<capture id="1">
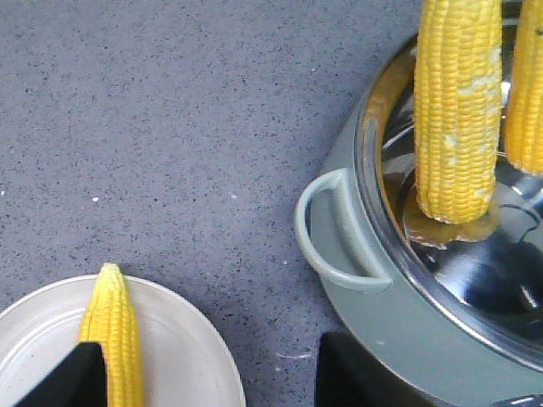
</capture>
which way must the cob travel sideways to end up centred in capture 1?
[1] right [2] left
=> 2
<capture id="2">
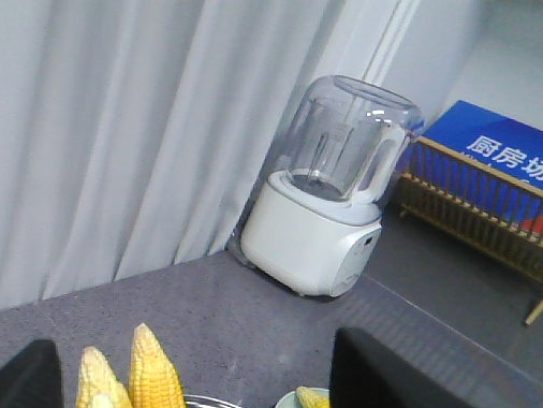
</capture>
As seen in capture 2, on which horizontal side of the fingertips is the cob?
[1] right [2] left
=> 2
